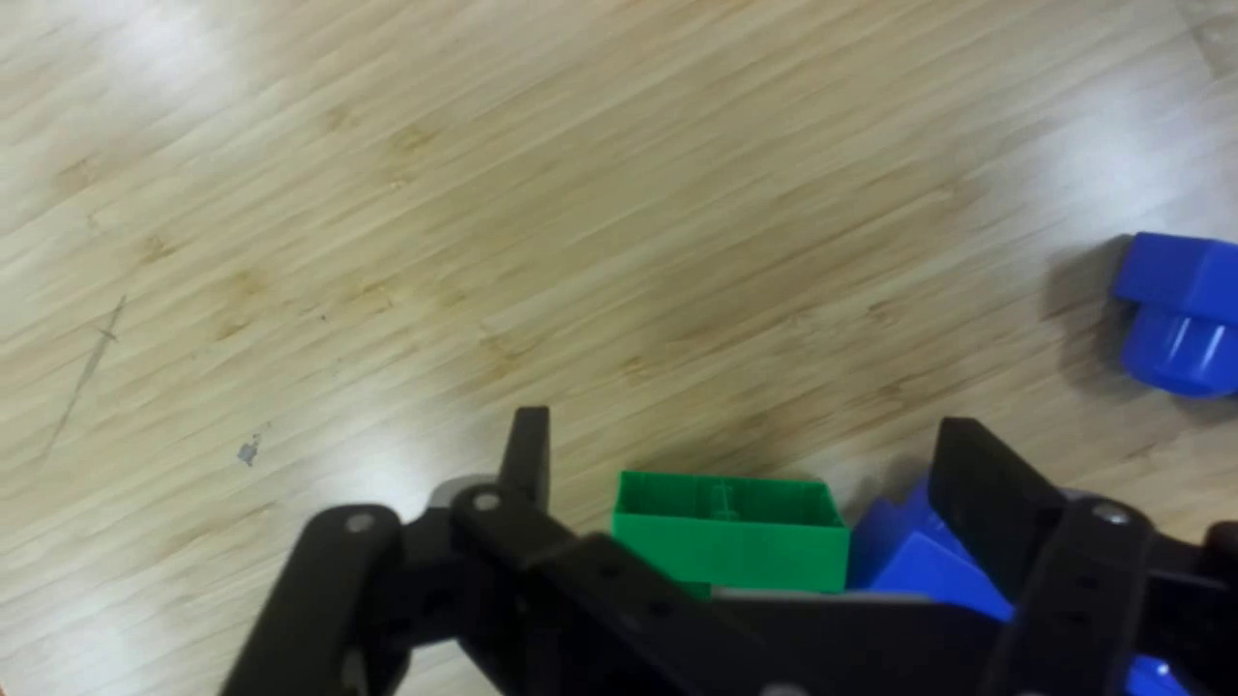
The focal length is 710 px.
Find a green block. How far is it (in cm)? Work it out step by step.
Pixel: (732, 533)
Edges: (612, 525), (848, 538)
Apparent size = sqrt((848 - 612)**2 + (538 - 525)**2) = 236 px
Physical size ~ 5.9 cm
Depth = focal length * physical size / apparent size = 710 * 5.9 / 236 = 17.8 cm
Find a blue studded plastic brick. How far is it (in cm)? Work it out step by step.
Pixel: (1180, 269)
Edges: (1175, 237), (1175, 392)
Apparent size = 392 - 237 = 155 px
Physical size ~ 4.0 cm
Depth = focal length * physical size / apparent size = 710 * 4.0 / 155 = 18.3 cm
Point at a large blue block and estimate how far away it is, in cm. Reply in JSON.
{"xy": [909, 557], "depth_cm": 18.0}
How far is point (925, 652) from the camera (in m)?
0.087
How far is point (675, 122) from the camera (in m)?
0.204
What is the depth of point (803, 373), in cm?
20.9
